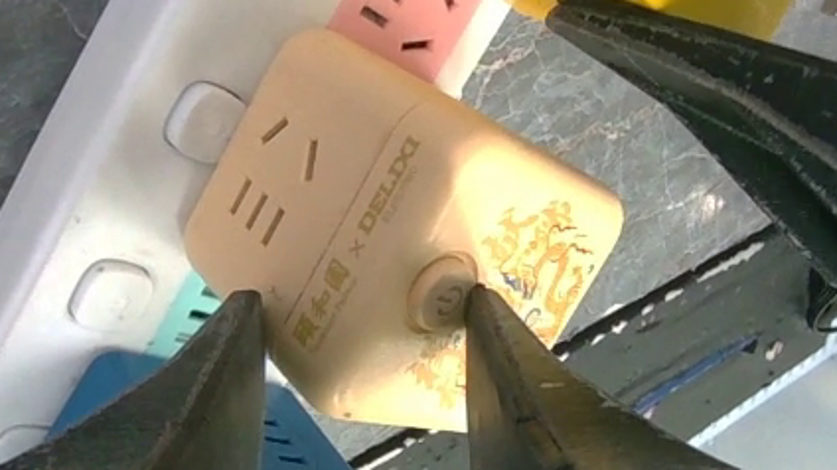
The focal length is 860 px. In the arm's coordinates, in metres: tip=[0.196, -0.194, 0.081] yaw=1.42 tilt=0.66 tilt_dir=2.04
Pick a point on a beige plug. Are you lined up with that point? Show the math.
Beige plug: pixel (381, 202)
Going straight down, the gripper lands at: (364, 302)
Offset right in the picture ≈ 0.002 m
Offset up in the picture ≈ 0.021 m
Picture right, in the arm's axes = (cos(yaw), sin(yaw)) = (cos(1.42), sin(1.42)) = (0.150, 0.989)
Picture up, in the arm's axes = (-sin(yaw), cos(yaw)) = (-0.989, 0.150)
Move = offset right × picture right + offset up × picture up = 0.002 × (0.150, 0.989) + 0.021 × (-0.989, 0.150) = (-0.020, 0.005) m
Target = tip + move = (0.196, -0.194) + (-0.020, 0.005) = (0.176, -0.189) m
Distance to move = √((-0.020)² + 0.005²) = 0.021 m
Lined up (within 0.02 m)? 0.021 ≥ 0.02, so no
